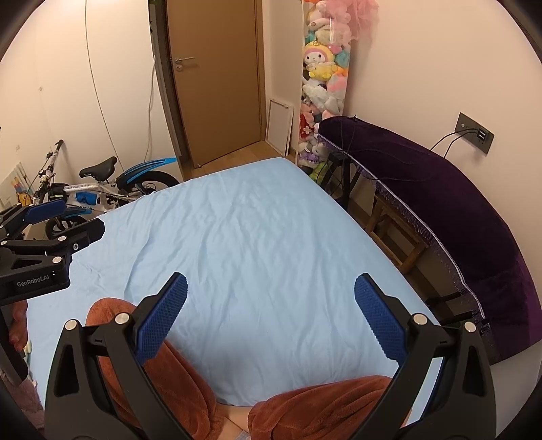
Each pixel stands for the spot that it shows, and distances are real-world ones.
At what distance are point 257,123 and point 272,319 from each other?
196.3 cm

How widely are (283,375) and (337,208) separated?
0.53m

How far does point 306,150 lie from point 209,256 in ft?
2.98

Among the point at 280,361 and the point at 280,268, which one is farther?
the point at 280,268

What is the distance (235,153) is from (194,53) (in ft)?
3.45

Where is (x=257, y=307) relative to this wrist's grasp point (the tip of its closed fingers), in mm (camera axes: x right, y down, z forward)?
(-33, 170, 322)

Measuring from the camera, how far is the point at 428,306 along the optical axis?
2.706 feet

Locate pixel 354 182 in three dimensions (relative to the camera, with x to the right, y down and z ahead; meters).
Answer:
(0.509, -0.212, 1.186)

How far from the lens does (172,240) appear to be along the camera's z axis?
587 mm

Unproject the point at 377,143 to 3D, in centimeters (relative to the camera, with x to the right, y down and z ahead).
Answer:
(42.7, -29.9, 72.6)

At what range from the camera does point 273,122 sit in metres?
1.90

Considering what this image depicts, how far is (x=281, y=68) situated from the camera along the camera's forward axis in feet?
4.84

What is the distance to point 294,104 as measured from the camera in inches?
61.40

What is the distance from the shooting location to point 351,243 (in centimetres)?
57.0

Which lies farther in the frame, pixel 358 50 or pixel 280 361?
pixel 358 50

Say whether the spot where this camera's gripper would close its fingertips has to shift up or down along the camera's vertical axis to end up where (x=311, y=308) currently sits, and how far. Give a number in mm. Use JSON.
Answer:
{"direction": "down", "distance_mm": 172}

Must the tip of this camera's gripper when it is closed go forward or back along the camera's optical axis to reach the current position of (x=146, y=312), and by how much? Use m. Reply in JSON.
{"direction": "back", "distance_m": 0.055}

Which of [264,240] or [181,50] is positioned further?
[181,50]

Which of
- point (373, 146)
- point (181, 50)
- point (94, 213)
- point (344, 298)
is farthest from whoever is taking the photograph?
point (181, 50)

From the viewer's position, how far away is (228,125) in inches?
69.93

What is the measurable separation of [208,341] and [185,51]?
173.6 centimetres

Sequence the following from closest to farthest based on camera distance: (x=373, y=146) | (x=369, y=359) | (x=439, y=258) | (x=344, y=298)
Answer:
(x=369, y=359), (x=344, y=298), (x=439, y=258), (x=373, y=146)

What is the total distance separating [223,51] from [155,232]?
5.075ft

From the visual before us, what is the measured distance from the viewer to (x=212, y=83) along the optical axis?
1.41 metres

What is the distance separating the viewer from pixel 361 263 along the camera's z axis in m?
0.52

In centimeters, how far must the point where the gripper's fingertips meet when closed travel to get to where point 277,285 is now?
38.2

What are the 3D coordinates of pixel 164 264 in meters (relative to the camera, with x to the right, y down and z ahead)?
(-0.303, 0.131, 0.528)
